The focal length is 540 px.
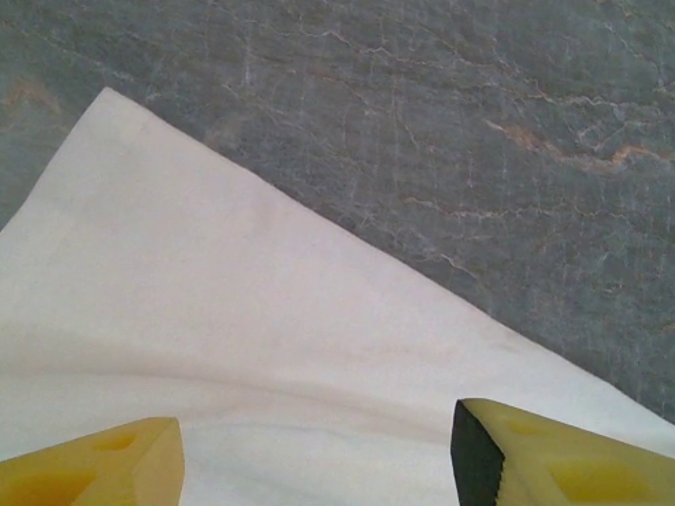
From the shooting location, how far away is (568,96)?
0.314m

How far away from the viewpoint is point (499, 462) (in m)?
0.074

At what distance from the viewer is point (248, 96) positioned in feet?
0.761

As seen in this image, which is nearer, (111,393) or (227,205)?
(111,393)

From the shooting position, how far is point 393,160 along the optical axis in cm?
26.1

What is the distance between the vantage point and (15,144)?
0.631 feet

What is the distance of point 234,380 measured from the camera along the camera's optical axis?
0.722ft

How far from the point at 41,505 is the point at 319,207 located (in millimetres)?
185

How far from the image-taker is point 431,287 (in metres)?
0.263

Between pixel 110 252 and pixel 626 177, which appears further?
pixel 626 177

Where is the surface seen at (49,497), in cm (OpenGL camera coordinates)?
(-3.7, -3.1, -6.8)

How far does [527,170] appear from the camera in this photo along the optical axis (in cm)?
29.6

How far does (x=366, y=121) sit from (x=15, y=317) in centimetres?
17.0

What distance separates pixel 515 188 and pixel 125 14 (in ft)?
0.683

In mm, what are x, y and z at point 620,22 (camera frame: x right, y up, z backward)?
(178, 145, -339)

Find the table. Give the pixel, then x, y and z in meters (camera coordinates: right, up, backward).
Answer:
(453,64), at (0.061, 0.099, -0.281)

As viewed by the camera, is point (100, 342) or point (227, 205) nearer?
point (100, 342)

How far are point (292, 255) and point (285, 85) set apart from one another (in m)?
0.077
